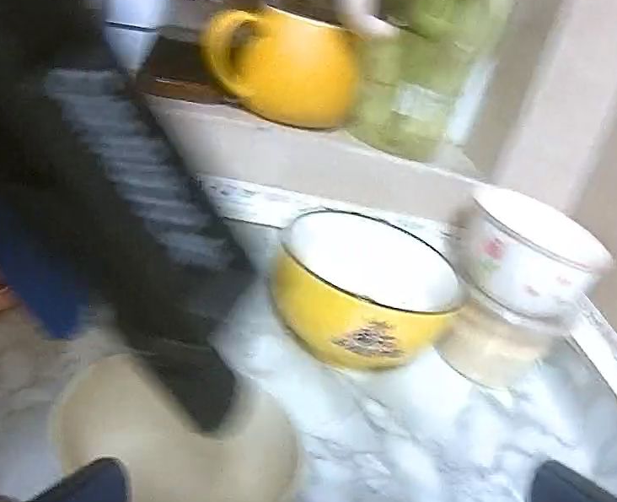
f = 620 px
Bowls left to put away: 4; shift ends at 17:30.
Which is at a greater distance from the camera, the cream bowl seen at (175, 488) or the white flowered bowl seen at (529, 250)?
The white flowered bowl is further away.
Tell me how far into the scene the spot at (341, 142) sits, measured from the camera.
Roughly 47.0cm from the viewpoint.
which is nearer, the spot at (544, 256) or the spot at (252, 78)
The spot at (544, 256) is closest.
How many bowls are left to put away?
4 bowls
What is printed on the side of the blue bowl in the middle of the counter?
That bowl is yellow, with a dark design.
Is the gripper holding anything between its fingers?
No, nothing that I can see.
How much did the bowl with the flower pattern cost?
I can't tell its price from a photo.
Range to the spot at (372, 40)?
That's 42.7cm.
